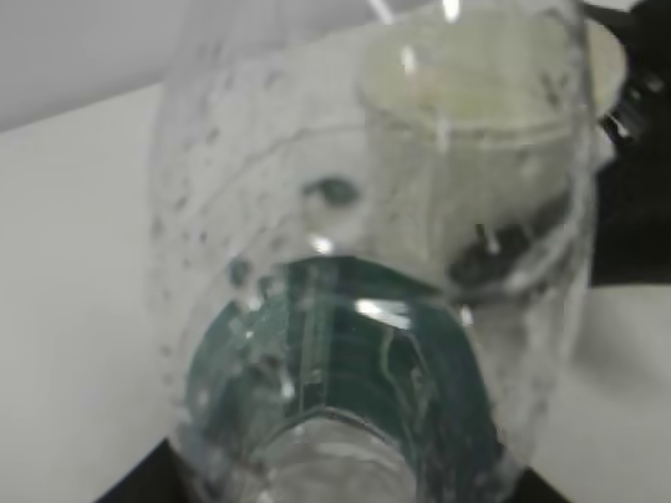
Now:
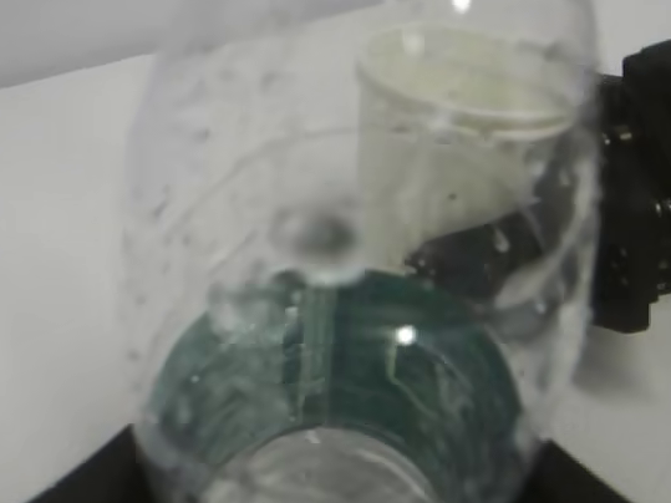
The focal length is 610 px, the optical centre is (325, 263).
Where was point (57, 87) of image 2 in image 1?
[95, 137]
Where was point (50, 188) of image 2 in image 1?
[94, 235]
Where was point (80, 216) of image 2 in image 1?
[123, 260]
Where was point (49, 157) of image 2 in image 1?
[91, 205]
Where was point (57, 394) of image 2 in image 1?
[112, 428]
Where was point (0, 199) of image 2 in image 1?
[51, 248]
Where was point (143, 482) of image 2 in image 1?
on the gripper
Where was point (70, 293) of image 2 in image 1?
[118, 334]
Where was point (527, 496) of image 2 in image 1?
on the gripper
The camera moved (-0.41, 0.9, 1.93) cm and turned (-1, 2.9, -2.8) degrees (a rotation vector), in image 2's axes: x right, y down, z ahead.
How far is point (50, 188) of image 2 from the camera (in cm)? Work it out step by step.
Match in image 1: (94, 235)
Lens distortion: small
Corrected for the turn = (94, 235) rotated by (1, -2.9, 2.8) degrees = (60, 211)
Disparity in y = 211 - 188 = 23 px
Pixels from centre = 211 - 263 = -52 px
Depth = (focal length × move down - pixels from centre × move ahead) / disparity = (610 × 0.9 - (-52) × 1.93) / 23 = (549 - (-100.36)) / 23 = 649.36 / 23 = 28.2 cm
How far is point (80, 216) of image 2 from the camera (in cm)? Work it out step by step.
Match in image 1: (123, 260)
Lens distortion: small
Corrected for the turn = (123, 260) rotated by (1, -2.9, 2.8) degrees = (89, 238)
Disparity in y = 238 - 216 = 22 px
Pixels from centre = 238 - 263 = -25 px
Depth = (focal length × move down - pixels from centre × move ahead) / disparity = (610 × 0.9 - (-25) × 1.93) / 22 = (549 - (-48.25)) / 22 = 597.25 / 22 = 27.1 cm
